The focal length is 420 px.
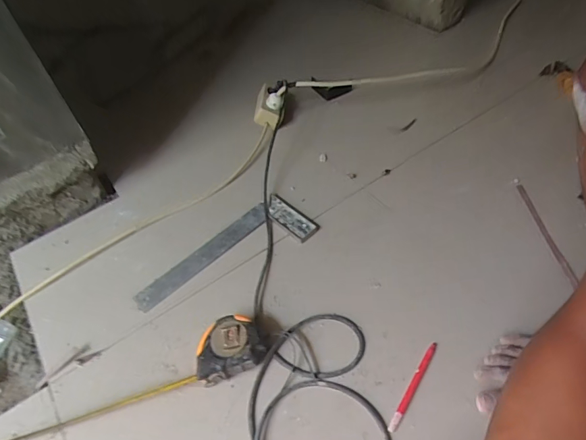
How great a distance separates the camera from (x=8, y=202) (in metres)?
0.696

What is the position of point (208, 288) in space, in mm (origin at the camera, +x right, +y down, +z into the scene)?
(-136, 110, 669)

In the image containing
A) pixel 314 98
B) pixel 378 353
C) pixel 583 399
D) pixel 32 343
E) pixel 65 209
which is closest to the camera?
pixel 583 399

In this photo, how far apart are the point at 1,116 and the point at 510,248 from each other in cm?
80.6

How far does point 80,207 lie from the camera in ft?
2.646

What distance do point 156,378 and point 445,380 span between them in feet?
1.294

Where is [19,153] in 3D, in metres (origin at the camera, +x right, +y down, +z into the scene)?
(-0.435, -0.106, 0.662)

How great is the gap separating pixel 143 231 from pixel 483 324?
579 mm

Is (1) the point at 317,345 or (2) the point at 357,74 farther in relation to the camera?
(2) the point at 357,74

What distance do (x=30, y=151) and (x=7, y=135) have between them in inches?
1.73

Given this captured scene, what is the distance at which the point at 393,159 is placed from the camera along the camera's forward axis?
81.4 centimetres

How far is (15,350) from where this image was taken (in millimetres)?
642

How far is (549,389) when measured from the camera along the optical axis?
0.292 metres

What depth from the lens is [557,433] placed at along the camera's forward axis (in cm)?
28.0

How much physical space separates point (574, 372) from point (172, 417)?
1.529 feet

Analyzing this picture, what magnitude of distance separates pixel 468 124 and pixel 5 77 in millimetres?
819

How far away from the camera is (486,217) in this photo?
723 mm

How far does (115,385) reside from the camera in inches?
23.00

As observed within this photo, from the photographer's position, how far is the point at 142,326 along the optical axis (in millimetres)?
645

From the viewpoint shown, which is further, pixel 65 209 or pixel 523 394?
pixel 65 209

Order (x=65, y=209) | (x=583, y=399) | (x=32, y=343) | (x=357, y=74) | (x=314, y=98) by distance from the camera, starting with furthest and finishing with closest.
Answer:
1. (x=357, y=74)
2. (x=314, y=98)
3. (x=65, y=209)
4. (x=32, y=343)
5. (x=583, y=399)

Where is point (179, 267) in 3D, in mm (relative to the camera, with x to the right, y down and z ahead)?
(-189, 80, 696)

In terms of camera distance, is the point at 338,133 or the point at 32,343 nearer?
the point at 32,343
